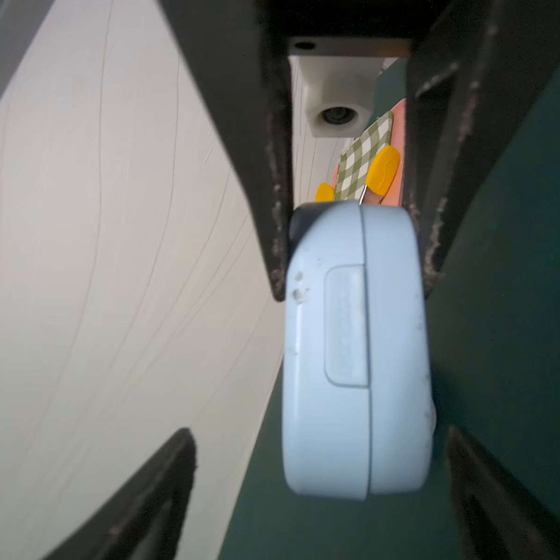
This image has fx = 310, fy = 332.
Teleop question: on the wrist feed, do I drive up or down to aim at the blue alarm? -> up
